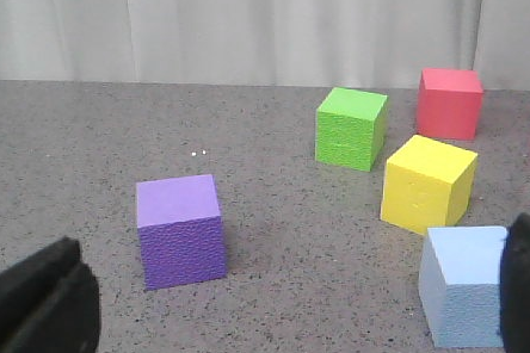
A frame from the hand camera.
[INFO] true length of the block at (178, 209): 8.2 cm
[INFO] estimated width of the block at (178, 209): 5.8 cm
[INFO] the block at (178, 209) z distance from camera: 43.2 cm
